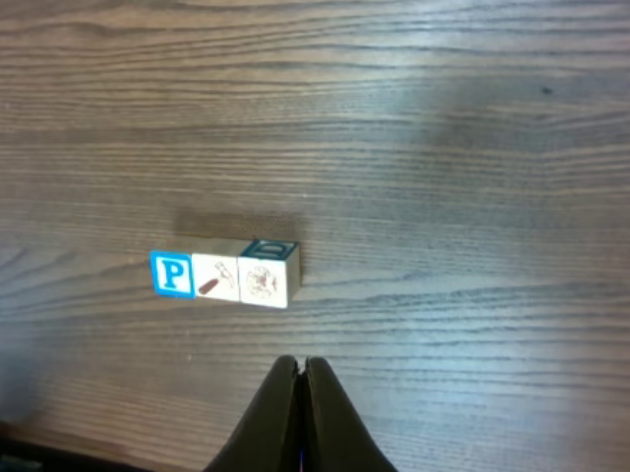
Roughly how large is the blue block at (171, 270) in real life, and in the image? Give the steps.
Real span ≈ 3.1 cm
Opposite edges: (169, 251), (174, 297)
Span in pixels = √((174 - 169)² + (297 - 251)²) = 46 px
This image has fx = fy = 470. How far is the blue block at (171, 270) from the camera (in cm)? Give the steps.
Depth = focal length × real span / span in pixels = 470 × 3.1 / 46 = 31.7 cm
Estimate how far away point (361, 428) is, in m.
0.06
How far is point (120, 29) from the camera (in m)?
0.28
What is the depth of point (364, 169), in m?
0.27
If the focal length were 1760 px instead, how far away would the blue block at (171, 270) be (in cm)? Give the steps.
Depth = focal length × real span / span in pixels = 1760 × 3.1 / 46 = 118.6 cm
